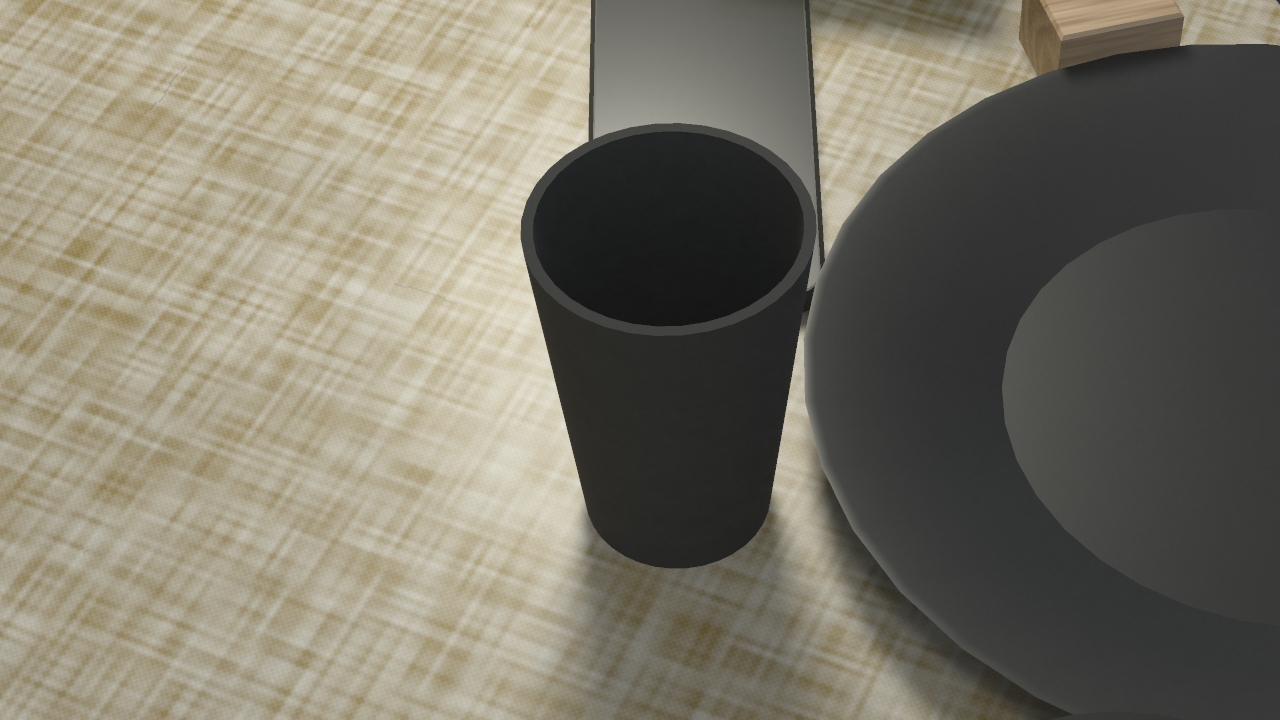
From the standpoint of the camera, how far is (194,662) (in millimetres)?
698

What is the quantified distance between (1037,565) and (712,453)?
0.10 meters

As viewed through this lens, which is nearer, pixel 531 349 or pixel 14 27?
pixel 531 349

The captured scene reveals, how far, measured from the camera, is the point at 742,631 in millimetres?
699

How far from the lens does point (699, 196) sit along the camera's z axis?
2.249 ft

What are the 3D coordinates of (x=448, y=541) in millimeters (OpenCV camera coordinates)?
(-52, 49, 721)

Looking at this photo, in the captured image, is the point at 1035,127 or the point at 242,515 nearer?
the point at 242,515

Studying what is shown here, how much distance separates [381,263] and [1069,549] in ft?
0.73

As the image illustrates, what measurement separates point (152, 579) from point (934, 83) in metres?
0.29

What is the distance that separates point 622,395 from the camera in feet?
2.14

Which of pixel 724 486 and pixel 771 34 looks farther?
pixel 771 34

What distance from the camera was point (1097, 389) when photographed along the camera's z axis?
29.29 inches

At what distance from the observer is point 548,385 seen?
757 millimetres

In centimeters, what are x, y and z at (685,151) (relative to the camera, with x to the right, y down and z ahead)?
(1.1, -5.3, 67.6)

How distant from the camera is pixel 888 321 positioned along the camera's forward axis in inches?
29.52

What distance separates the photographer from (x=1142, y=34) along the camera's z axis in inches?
31.86
